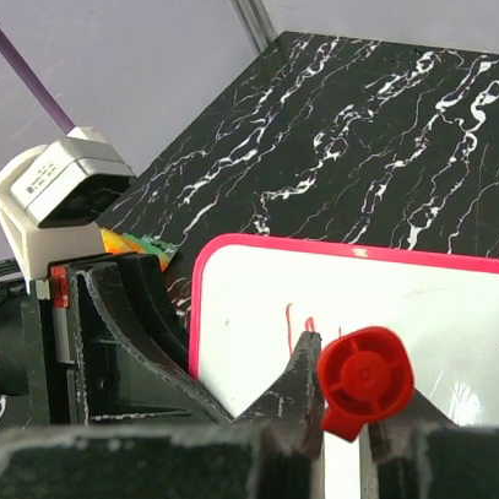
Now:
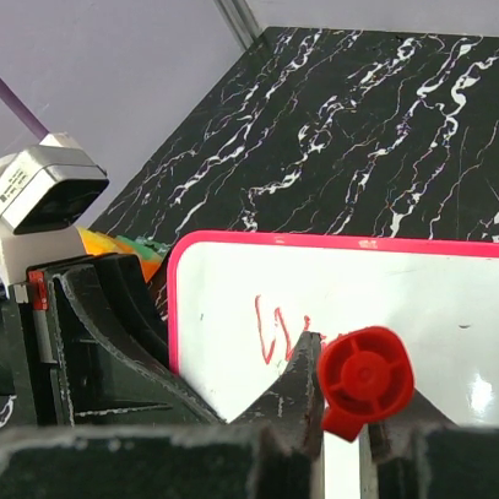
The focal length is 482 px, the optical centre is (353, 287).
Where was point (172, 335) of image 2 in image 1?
[193, 339]
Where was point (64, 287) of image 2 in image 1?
[88, 284]
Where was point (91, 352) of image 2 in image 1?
[109, 353]
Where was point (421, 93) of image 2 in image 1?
[440, 107]
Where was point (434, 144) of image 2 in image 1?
[453, 158]
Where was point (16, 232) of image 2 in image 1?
[41, 225]
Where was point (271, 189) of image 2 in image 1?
[284, 194]
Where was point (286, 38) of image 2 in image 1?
[302, 44]
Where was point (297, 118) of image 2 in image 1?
[312, 124]
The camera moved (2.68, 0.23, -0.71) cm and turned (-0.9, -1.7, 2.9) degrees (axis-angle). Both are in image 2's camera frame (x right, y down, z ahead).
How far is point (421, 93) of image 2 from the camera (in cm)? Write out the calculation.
Match in image 1: (440, 107)
Lens distortion: small
Without the rotation = (440, 107) rotated by (0.9, 1.7, -2.9) degrees = (446, 93)
Parallax in x = 446 − 421 = 25 px
Pixels from centre = 446 − 353 = 93 px
Depth = (focal length × move right − pixels from centre × move ahead) / parallax = (482 × 2.68 − 93 × (-0.71)) / 25 = (1291.76 − (-66.03)) / 25 = 1357.79 / 25 = 54.3 cm
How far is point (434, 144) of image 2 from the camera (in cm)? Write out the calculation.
Match in image 1: (453, 158)
Lens distortion: small
Without the rotation = (453, 158) rotated by (0.9, 1.7, -2.9) degrees = (462, 144)
Parallax in x = 462 − 434 = 28 px
Pixels from centre = 462 − 353 = 109 px
Depth = (focal length × move right − pixels from centre × move ahead) / parallax = (482 × 2.68 − 109 × (-0.71)) / 28 = (1291.76 − (-77.39)) / 28 = 1369.15 / 28 = 48.9 cm
